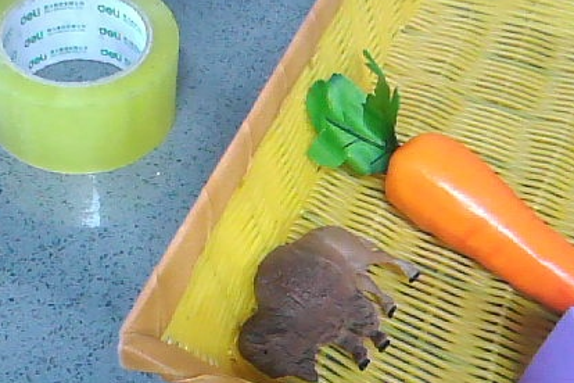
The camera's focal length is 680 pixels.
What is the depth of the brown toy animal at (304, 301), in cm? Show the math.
True size: about 5.9 cm
Opposite edges: (255, 280), (389, 338)
Size in the image = sqrt((389 - 255)^2 + (338 - 280)^2) = 146 px
Distance from the camera = focal length * true size / size in the image = 680 * 5.9 / 146 = 27.5 cm
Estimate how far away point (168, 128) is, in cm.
38.6
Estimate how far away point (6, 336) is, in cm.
31.3
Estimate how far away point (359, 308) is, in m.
0.28
